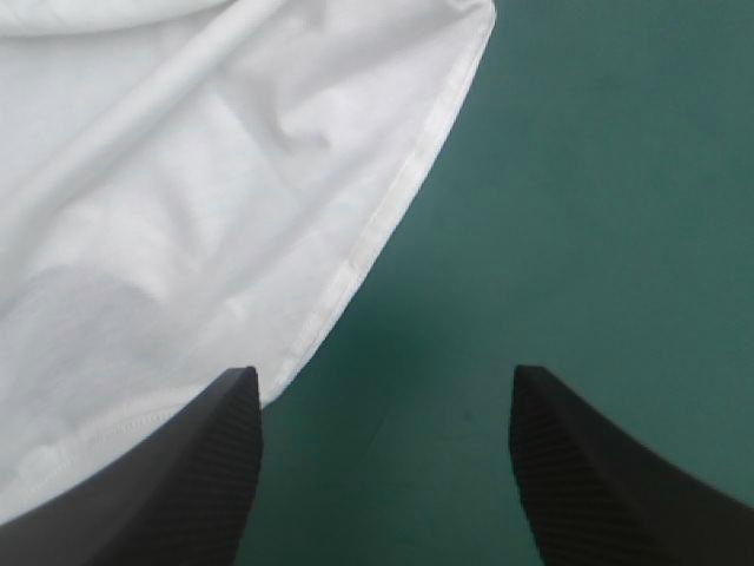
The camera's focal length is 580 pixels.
Lining my fingers up with the T-shirt at 178,236 takes a sideways move of 8.0 cm left.
For the fingertips to be even with the T-shirt at 178,236, the arm must advance 11.6 cm.
